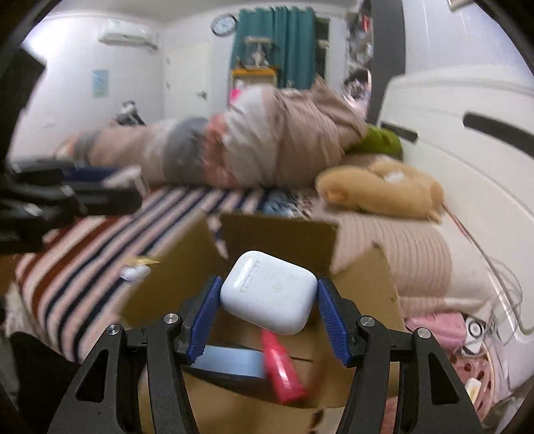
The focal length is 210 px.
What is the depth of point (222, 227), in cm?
22.9
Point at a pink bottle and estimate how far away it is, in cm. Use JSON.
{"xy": [280, 371], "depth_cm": 19.3}
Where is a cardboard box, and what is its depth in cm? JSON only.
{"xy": [304, 243], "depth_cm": 21.1}
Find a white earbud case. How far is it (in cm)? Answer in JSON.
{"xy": [267, 291], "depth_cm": 10.5}
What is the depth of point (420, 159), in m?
0.611
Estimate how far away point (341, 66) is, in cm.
203.0
